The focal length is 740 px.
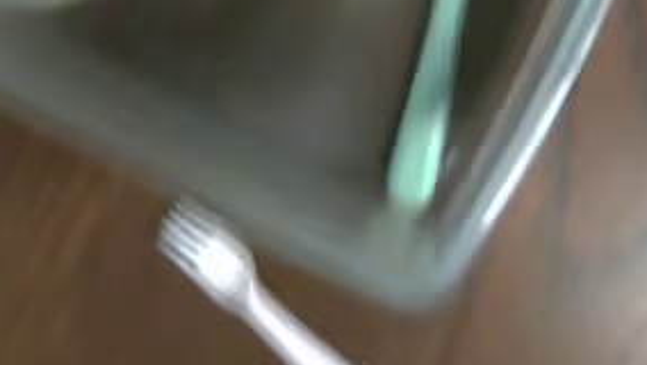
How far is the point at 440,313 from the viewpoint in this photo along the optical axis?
0.355 m

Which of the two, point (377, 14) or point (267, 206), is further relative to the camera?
point (267, 206)

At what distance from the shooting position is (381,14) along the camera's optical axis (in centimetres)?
34.4

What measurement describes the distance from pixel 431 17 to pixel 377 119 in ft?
0.176

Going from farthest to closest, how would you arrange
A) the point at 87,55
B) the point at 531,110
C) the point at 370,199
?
the point at 87,55
the point at 370,199
the point at 531,110

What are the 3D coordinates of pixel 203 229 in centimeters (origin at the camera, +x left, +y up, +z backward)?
(6.1, -2.3, -37.5)

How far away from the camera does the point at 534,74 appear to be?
1.088 feet

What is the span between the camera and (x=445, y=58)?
336mm

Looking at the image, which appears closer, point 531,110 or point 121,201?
point 531,110

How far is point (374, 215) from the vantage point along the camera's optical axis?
356mm

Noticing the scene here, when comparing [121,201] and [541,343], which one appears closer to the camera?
[541,343]

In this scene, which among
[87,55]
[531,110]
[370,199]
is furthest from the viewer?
[87,55]

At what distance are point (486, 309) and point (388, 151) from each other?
85mm

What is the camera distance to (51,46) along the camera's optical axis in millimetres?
383

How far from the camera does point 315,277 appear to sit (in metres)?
0.366

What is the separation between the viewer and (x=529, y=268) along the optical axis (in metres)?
0.343

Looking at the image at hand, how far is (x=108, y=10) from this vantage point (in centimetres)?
37.4

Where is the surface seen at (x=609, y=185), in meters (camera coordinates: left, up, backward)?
(-0.125, -0.001, -0.331)

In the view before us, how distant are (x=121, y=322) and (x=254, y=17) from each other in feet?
0.570

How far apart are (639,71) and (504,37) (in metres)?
0.059

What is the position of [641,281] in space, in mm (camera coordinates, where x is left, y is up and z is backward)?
(-138, -43, -332)

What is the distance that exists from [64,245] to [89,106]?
7.6 cm

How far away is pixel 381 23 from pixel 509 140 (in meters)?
0.079
